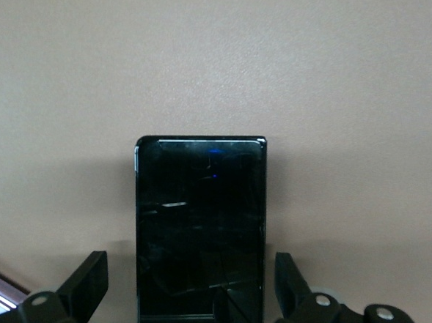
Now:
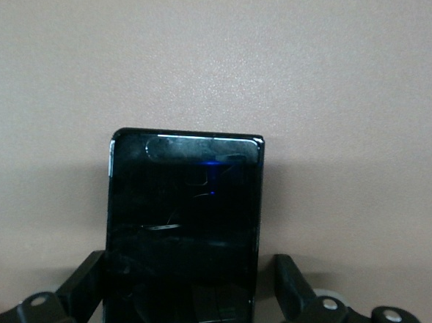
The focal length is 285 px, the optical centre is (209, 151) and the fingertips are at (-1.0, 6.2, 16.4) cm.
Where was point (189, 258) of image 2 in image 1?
[207, 243]
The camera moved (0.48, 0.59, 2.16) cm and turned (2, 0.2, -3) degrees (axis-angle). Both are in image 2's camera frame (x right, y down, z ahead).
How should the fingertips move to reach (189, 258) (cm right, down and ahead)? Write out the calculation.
Same point in image 1: (207, 243)
Lens distortion: small
Without the rotation = (207, 243) rotated by (-2, -0.2, 3) degrees = (201, 254)
Disparity in x = 201 - 189 = 12 px
Pixels from centre = 201 - 209 = -8 px
Depth = (focal length · move right - pixels from centre · move ahead) / disparity = (285 · 0.48 - (-8) · 2.16) / 12 = (136.8 - (-17.28)) / 12 = 154.08 / 12 = 12.8 cm
Right of the camera = (x - centre x) · depth / focal length = (189 - 209) · 12.8 / 285 = -0.9 cm
Down from the camera = (y - centre y) · depth / focal length = (258 - 151) · 12.8 / 285 = 4.8 cm
Offset = (right, down, depth) - fingertips = (-0.9, 4.8, 12.8) - (-1.0, 6.2, 16.4) = (0.1, -1.4, -3.6) cm
If I closed now, would that point be between the fingertips? maybe
